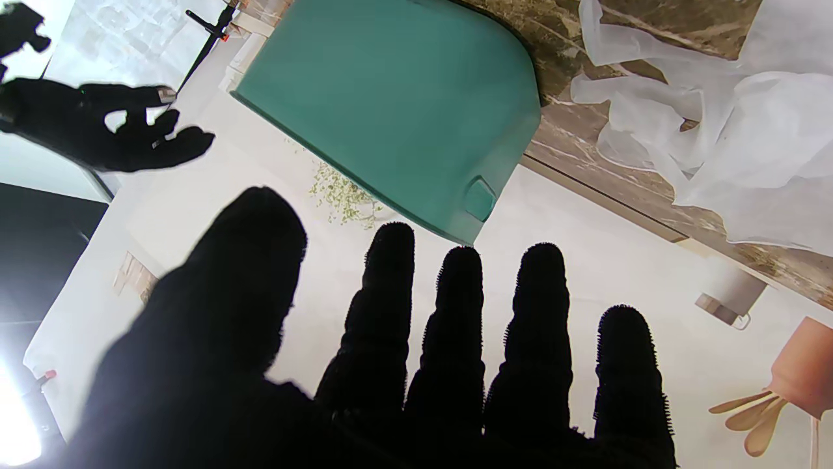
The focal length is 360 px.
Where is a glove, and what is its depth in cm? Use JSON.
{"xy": [53, 113], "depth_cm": 31.0}
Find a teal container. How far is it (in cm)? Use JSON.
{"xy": [392, 80], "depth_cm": 25.2}
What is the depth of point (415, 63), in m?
0.248
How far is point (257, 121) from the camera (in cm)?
85.2
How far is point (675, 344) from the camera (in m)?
0.466
